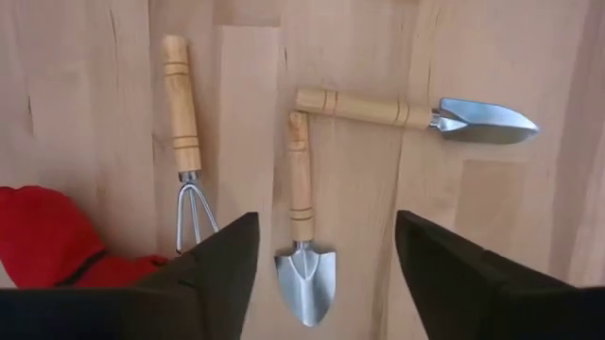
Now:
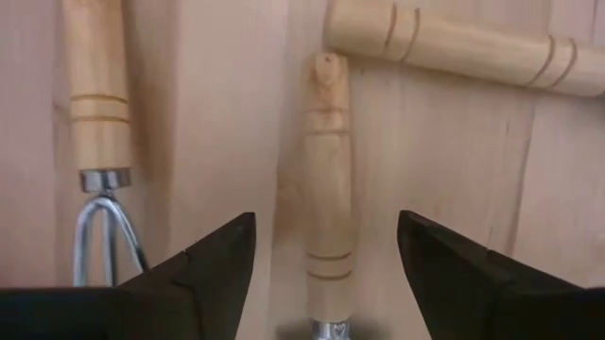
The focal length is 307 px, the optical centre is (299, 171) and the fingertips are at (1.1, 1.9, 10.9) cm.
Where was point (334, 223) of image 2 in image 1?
[301, 193]
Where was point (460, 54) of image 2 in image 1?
[358, 112]
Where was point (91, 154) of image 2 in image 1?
[184, 164]
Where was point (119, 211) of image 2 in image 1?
[198, 190]
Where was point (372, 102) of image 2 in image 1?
[321, 133]
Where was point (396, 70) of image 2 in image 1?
[332, 117]
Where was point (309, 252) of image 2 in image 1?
[290, 207]
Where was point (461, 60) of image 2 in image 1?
[359, 115]
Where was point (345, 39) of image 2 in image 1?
[303, 107]
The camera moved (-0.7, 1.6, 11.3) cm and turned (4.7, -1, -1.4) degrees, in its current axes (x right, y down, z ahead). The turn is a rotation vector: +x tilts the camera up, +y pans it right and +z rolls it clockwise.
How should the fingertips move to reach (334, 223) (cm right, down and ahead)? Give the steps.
Match in image 1: (301, 193)
Lens distortion: small
With the camera's turn undone = (301, 193) rotated by (-4.7, 1, 1.4) degrees = (306, 219)
Disparity in x = 306 - 334 = -28 px
Pixels from centre = 306 - 299 = 7 px
Depth = (focal length · move right - pixels from centre · move ahead) / disparity = (307 · (-0.7) - 7 · 11.3) / (-28) = (-214.9 - 79.1) / (-28) = -294 / (-28) = 10.5 cm
Right of the camera = (x - centre x) · depth / focal length = (334 - 299) · 10.5 / 307 = 1.2 cm
Down from the camera = (y - centre y) · depth / focal length = (223 - 171) · 10.5 / 307 = 1.8 cm
From the fingertips = (right, down, depth) - fingertips = (1.2, 1.8, 10.5) - (1.1, 1.9, 10.9) = (0.1, -0.1, -0.4) cm
Would closing now pinch that exact spot? yes
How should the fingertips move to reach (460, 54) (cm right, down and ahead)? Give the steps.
Match in image 1: (358, 112)
Lens distortion: small
With the camera's turn undone = (358, 112) rotated by (-4.7, 1, 1.4) degrees = (364, 139)
Disparity in x = 364 - 460 = -96 px
Pixels from centre = 364 - 299 = 65 px
Depth = (focal length · move right - pixels from centre · move ahead) / disparity = (307 · (-0.7) - 65 · 11.3) / (-96) = (-214.9 - 734.5) / (-96) = -949.4 / (-96) = 9.9 cm
Right of the camera = (x - centre x) · depth / focal length = (460 - 299) · 9.9 / 307 = 5.2 cm
Down from the camera = (y - centre y) · depth / focal length = (54 - 171) · 9.9 / 307 = -3.8 cm
From the fingertips = (right, down, depth) - fingertips = (5.2, -3.8, 9.9) - (1.1, 1.9, 10.9) = (4.1, -5.7, -1.0) cm
Would closing now pinch that exact spot? no
